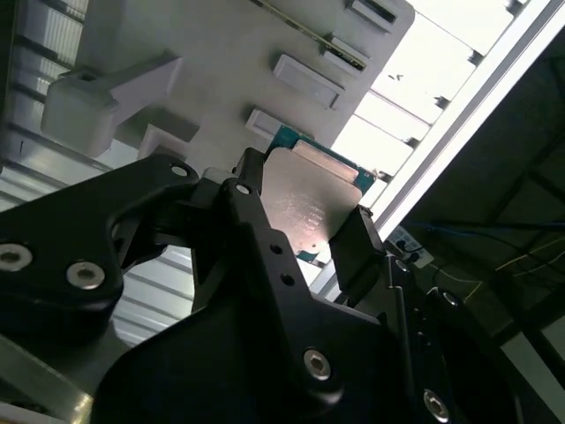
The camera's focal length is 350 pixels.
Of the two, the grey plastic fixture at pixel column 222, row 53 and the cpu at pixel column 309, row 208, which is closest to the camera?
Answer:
The cpu.
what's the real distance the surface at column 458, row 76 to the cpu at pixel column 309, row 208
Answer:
Approximately 221 mm.
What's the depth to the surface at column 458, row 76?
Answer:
Approximately 284 mm.
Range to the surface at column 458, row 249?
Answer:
Approximately 1344 mm.
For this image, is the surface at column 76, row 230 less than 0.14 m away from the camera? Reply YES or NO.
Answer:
YES.
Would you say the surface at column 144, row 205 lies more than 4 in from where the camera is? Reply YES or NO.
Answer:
NO.
